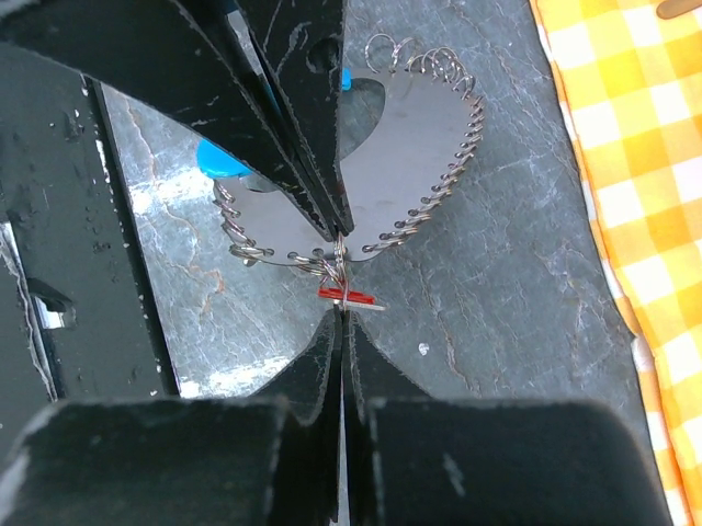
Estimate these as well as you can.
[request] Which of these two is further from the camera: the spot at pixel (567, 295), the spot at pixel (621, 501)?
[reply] The spot at pixel (567, 295).
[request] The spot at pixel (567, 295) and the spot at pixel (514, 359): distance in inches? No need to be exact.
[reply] About 2 inches, straight-line.
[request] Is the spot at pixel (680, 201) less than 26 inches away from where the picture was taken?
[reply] yes
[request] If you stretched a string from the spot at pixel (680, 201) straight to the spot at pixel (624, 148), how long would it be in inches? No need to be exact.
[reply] Roughly 2 inches in a straight line.
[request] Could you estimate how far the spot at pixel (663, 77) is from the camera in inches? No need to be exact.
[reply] 10 inches, roughly.
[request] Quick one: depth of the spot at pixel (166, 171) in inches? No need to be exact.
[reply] 10 inches.
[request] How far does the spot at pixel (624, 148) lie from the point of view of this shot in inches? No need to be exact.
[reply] Roughly 10 inches.
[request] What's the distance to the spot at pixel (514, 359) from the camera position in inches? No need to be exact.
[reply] It's about 10 inches away.
